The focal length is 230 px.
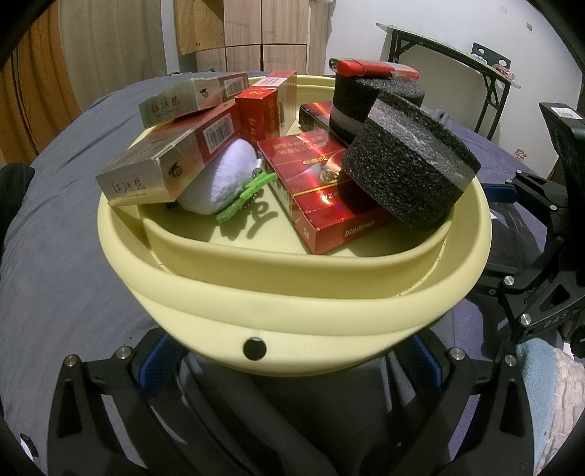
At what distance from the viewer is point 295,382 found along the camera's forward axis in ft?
0.273

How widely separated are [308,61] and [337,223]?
165.5 centimetres

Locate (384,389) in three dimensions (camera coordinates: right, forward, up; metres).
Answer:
(0.045, 0.082, -0.070)

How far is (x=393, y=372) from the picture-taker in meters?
0.084

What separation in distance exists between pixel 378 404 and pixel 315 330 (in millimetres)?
61

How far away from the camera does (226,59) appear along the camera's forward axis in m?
1.307

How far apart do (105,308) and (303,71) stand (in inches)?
67.98

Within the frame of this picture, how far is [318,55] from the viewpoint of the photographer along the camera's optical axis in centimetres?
129.7

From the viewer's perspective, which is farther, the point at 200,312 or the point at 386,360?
the point at 386,360

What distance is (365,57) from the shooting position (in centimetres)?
129.0

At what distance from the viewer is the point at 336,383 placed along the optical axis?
0.083 metres

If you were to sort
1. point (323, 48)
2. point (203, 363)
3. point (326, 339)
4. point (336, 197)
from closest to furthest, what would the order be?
point (326, 339) < point (203, 363) < point (336, 197) < point (323, 48)

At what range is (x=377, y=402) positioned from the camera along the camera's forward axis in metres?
0.078

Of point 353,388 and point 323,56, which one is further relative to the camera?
point 323,56

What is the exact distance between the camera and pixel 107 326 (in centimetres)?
9.3

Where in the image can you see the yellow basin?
(293, 293)

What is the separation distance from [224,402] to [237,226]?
104 millimetres

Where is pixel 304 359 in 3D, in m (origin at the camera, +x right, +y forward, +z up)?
(0.005, 0.059, -0.035)
